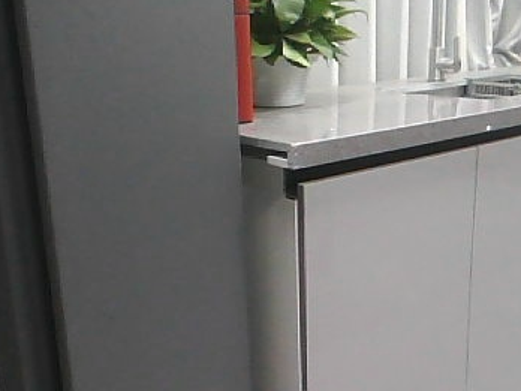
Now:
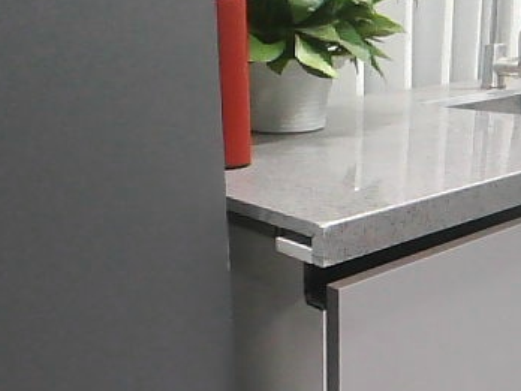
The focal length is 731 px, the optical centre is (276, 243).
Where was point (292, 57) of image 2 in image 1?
[280, 54]
